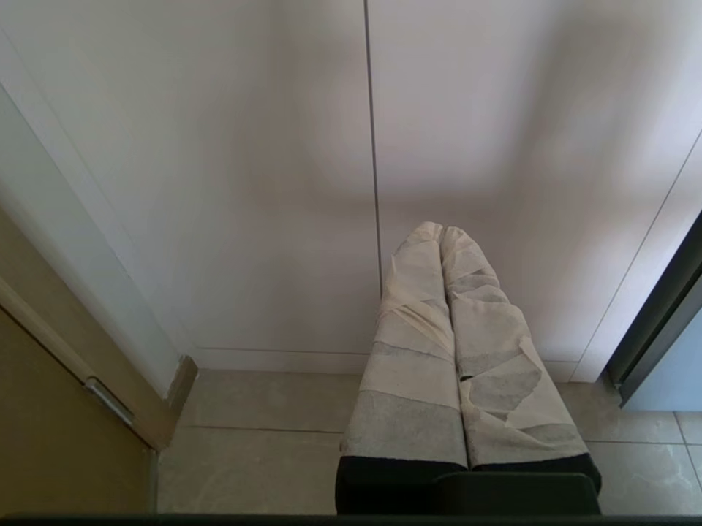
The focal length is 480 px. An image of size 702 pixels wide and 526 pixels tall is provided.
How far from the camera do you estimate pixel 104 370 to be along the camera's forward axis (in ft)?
2.872

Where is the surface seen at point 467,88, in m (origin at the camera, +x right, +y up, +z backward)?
(0.152, 0.231, -0.626)

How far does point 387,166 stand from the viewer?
737mm

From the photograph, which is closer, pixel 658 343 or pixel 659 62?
pixel 659 62

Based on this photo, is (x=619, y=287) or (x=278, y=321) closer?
(x=619, y=287)

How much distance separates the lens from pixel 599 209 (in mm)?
754

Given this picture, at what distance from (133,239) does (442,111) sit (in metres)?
0.580

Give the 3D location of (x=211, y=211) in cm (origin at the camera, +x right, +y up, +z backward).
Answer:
(-23.2, 8.6, -83.1)

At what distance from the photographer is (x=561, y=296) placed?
3.056 ft

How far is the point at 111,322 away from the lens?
2.945 ft

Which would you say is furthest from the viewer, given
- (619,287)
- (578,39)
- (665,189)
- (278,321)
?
(278,321)

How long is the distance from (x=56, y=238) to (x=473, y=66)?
2.129ft

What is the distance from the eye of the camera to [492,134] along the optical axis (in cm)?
67.2

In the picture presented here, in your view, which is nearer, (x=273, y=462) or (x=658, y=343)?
(x=658, y=343)

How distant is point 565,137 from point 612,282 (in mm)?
368

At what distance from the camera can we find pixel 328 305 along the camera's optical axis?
40.06 inches

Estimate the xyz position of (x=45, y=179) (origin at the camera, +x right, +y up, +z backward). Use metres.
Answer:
(-0.439, 0.121, -0.738)

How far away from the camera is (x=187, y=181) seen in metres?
0.782

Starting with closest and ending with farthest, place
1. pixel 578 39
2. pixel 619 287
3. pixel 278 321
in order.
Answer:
pixel 578 39 < pixel 619 287 < pixel 278 321

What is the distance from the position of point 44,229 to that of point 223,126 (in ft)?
0.984

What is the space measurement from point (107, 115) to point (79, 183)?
0.496 ft

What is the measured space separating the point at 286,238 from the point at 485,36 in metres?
0.467

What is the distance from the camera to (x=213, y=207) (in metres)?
0.822
